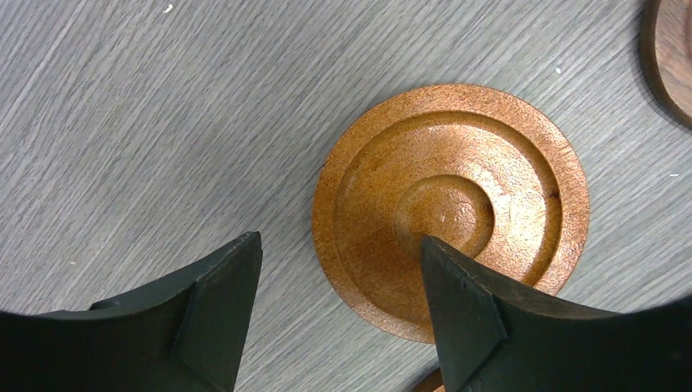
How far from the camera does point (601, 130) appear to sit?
0.138 meters

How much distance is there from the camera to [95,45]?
0.151 m

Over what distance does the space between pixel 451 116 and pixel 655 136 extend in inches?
3.16

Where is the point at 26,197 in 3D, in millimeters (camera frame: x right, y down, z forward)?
(-158, -1, 172)

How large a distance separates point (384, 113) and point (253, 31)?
0.064 m

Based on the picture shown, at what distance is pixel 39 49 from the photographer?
0.154 meters

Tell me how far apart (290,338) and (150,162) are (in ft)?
0.351

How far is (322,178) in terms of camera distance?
14.7cm

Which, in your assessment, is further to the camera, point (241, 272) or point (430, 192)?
point (430, 192)

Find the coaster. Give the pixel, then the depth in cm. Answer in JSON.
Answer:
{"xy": [450, 208], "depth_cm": 14.7}

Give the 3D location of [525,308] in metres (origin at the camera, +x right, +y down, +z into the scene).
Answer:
(0.036, 0.022, 0.071)

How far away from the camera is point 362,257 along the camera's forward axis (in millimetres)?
155

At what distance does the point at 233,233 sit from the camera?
16.4 centimetres

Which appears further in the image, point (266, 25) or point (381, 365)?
point (381, 365)

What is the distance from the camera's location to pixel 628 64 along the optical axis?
0.431ft

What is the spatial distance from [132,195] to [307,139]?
0.089 m

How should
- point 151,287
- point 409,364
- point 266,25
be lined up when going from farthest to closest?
point 409,364 > point 266,25 > point 151,287

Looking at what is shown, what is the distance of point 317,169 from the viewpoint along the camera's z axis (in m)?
0.153
